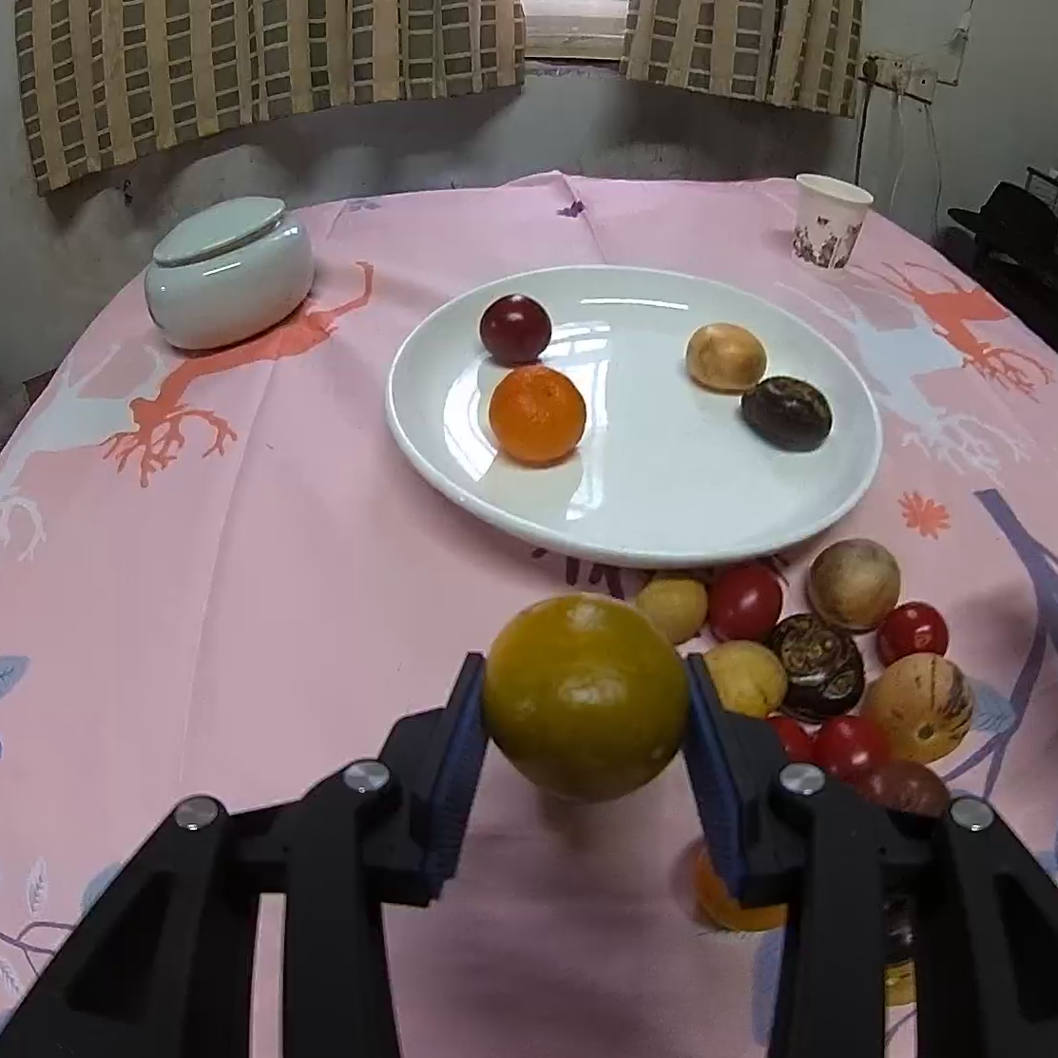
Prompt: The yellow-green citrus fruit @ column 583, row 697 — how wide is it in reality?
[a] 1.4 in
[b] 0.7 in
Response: a

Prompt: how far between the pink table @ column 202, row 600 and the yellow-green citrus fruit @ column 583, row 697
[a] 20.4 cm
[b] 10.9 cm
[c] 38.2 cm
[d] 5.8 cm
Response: a

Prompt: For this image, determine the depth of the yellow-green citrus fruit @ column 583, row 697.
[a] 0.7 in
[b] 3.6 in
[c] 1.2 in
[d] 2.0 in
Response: b

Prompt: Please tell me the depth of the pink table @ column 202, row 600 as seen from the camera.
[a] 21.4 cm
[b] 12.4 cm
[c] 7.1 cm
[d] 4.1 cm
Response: a

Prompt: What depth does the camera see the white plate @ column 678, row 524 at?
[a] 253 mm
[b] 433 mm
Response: a

